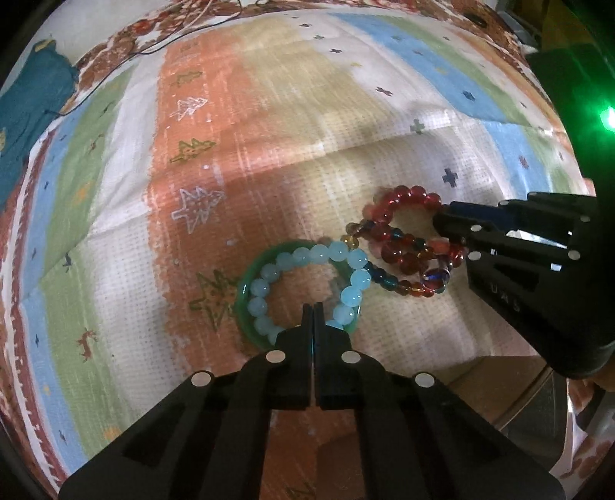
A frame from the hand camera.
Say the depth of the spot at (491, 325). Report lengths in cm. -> About 13.0 cm
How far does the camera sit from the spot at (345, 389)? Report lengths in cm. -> About 6.6 cm
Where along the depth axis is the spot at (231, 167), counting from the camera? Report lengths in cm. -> About 16.1 cm
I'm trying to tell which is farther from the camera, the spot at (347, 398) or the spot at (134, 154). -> The spot at (134, 154)
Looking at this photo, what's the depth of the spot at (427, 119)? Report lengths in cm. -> About 17.6 cm
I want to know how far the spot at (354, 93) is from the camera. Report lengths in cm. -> About 18.7 cm
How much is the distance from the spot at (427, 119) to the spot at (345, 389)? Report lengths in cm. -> About 22.3 cm
